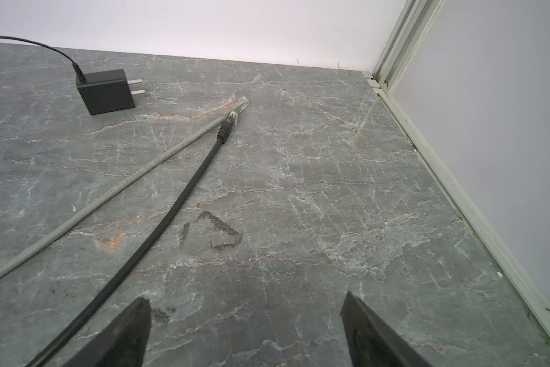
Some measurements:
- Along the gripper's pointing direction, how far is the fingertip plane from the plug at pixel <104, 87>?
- 20.0 centimeters.
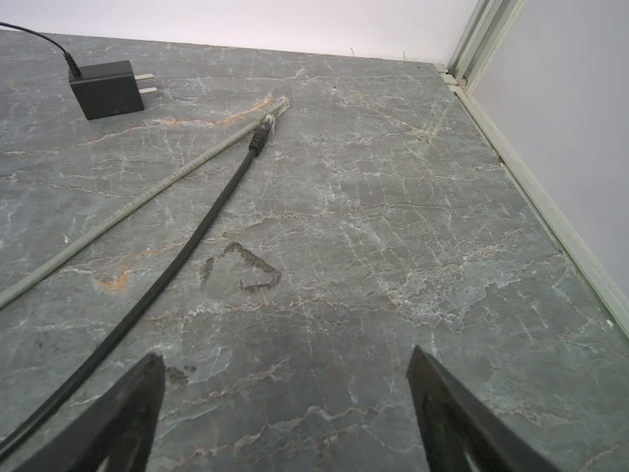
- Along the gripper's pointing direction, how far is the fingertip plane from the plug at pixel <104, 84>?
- 19.9 centimeters.
